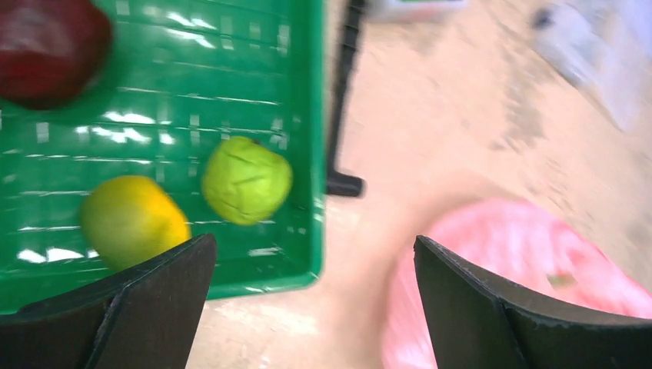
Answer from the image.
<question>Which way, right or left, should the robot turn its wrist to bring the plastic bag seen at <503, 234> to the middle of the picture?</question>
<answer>Right.</answer>
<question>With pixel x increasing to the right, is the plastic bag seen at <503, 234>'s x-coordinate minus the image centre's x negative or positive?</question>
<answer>Positive.</answer>
